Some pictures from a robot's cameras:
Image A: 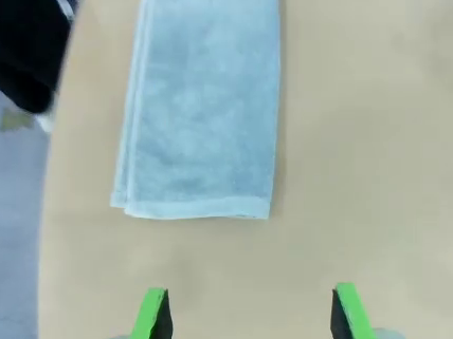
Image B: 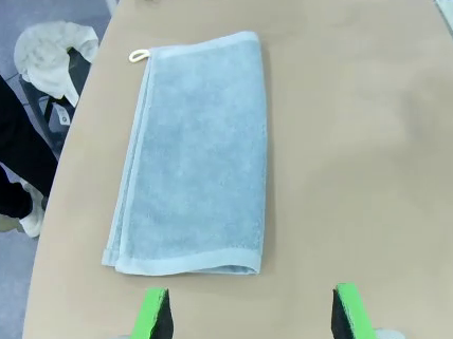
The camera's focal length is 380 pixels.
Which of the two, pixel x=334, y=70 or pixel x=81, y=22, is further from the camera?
pixel x=81, y=22
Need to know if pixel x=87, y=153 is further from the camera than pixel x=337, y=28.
no
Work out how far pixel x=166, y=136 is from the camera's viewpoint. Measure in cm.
48.6 cm
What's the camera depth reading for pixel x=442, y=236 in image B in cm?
38.1 cm
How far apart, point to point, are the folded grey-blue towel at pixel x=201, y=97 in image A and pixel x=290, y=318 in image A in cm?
25.7 cm
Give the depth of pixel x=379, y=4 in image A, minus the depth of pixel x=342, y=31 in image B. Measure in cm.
-14.5 cm
